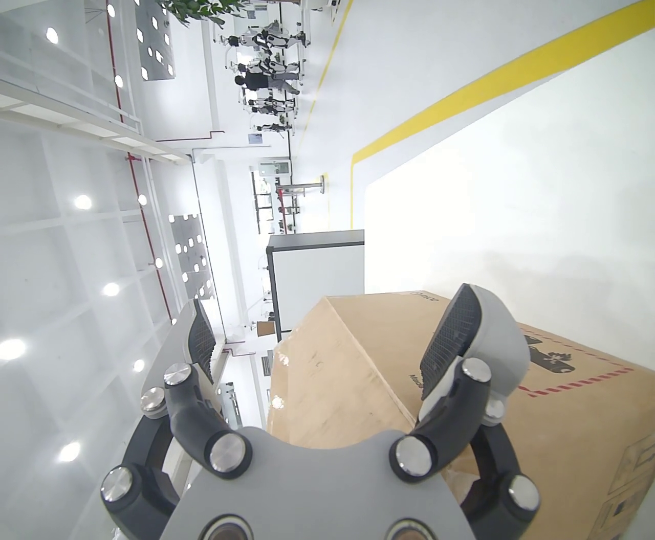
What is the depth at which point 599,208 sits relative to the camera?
0.535 ft

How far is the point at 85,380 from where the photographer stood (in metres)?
3.840

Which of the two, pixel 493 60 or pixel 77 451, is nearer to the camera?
pixel 493 60

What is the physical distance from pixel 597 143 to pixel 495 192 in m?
0.099

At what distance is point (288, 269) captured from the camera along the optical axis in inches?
36.58

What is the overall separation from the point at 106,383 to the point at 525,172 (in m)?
6.078

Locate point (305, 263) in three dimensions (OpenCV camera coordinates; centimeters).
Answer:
(-8.6, -1.9, 93.8)

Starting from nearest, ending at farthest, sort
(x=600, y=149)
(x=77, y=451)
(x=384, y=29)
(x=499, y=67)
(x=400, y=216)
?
(x=600, y=149) < (x=400, y=216) < (x=499, y=67) < (x=384, y=29) < (x=77, y=451)

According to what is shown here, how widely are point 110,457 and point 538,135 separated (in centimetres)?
628.7

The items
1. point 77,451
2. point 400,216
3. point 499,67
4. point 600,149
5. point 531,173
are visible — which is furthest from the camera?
point 77,451

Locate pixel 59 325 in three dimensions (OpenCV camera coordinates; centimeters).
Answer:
(-409.9, 82.6, 352.4)

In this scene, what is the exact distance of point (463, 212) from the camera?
1.005ft

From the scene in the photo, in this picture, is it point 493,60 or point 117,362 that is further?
point 117,362

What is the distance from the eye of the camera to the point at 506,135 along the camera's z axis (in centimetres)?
23.3

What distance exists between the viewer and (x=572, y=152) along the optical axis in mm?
175

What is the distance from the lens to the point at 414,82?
1396 millimetres

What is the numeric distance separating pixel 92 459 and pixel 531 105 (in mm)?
6062

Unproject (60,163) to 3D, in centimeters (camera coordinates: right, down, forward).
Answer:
(-433.4, -173.7, 364.2)

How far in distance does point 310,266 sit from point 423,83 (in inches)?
48.01

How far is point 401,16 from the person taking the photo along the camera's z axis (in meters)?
1.440

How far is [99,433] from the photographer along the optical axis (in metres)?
3.836

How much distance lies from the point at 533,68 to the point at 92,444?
631.3 cm

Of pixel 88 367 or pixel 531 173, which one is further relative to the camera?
pixel 88 367
